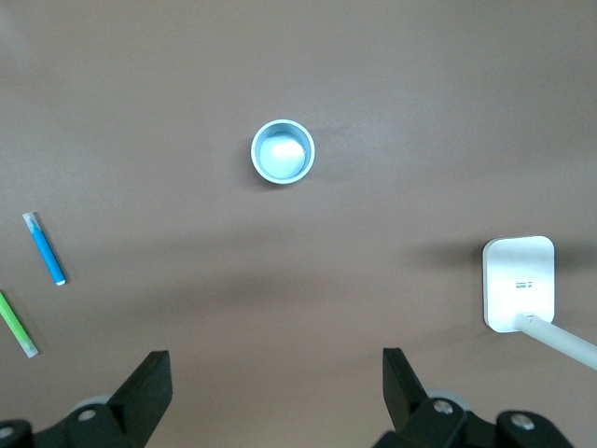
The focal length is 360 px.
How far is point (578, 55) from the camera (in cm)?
58.9
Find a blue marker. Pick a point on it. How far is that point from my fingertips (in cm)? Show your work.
Where the fingertips would meet: at (277, 356), depth ≈ 16.4 cm
Blue marker: at (35, 231), depth ≈ 59.8 cm
Ahead = object depth - fingertip depth = 59.8 - 16.4 = 43.4 cm
Right of the fingertips ≈ -43.2 cm
Down from the fingertips ≈ -5.1 cm
Total distance = √(ahead² + right² + down²) = √(43.4² + (-43.2)² + (-5.1)²) = 61.4 cm
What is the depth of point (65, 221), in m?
0.608
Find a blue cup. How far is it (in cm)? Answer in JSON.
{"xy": [283, 148], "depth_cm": 59.4}
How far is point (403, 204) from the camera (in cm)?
61.6
